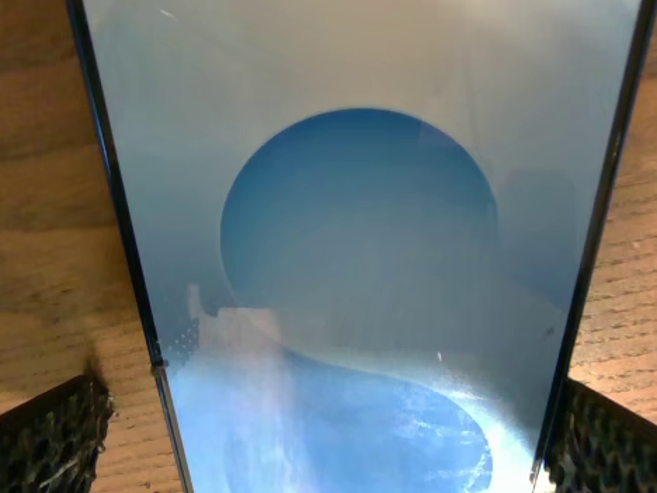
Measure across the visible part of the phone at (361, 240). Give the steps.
Real size ~ 8.3 cm
Edge pixels: (124, 240), (597, 240)
Size in pixels = 597 - 124 = 473 px
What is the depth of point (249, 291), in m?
0.08
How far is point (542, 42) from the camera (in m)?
0.06
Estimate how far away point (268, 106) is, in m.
0.07
